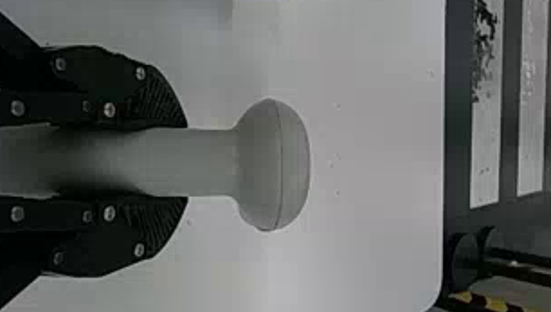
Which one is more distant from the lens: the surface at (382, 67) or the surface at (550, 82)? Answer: The farther one is the surface at (550, 82).
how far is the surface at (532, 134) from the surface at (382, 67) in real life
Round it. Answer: 295 cm or so.
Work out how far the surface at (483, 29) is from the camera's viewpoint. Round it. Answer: Roughly 221 cm.
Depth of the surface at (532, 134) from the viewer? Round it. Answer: It's 277 cm away.
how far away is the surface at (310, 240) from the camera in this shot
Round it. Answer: The camera is 38 cm from the surface at (310, 240).
